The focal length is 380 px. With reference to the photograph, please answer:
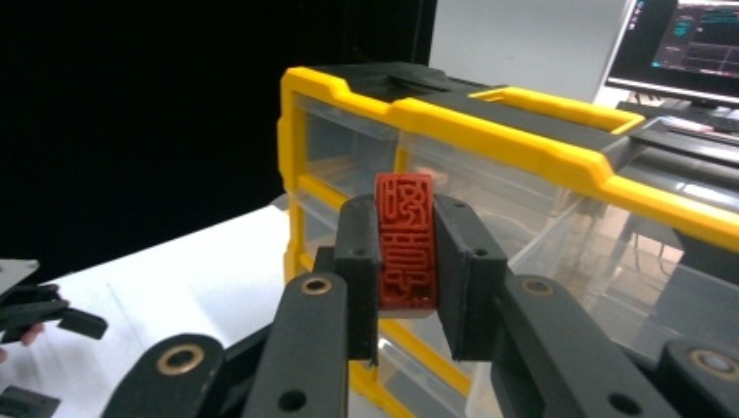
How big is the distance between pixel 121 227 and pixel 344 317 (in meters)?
1.285

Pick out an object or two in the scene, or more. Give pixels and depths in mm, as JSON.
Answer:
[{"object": "monitor", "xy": [689, 44], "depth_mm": 1212}]

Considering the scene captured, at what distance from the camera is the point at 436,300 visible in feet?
0.304

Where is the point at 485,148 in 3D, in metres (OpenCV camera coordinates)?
(0.066, -0.033, 0.213)

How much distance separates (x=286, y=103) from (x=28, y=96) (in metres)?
0.909

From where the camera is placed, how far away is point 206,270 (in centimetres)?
55.7

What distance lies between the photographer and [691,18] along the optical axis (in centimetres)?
119.2

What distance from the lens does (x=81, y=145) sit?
974 millimetres

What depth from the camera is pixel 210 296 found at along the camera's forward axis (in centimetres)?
51.3

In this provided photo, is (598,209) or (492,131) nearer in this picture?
(598,209)

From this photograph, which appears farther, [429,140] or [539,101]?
[539,101]

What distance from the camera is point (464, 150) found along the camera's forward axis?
223 mm

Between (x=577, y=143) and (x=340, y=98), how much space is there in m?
0.165

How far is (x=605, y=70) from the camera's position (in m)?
1.366

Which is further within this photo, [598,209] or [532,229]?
[532,229]

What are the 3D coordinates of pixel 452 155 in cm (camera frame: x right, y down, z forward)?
(5.1, -3.2, 22.9)

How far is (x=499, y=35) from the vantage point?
5.163 ft

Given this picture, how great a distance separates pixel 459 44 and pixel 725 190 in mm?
1706
